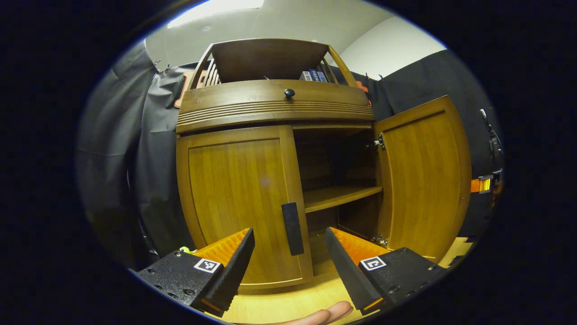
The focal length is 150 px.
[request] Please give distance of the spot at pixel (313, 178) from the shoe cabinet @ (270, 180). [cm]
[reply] ~44.7cm
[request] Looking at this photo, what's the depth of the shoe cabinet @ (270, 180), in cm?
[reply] ~28.0cm
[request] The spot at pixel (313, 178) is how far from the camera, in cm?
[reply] ~69.5cm
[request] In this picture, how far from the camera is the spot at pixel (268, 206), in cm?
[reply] ~27.3cm
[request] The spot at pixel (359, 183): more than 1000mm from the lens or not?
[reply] No
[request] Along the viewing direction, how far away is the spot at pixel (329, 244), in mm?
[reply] ~124mm
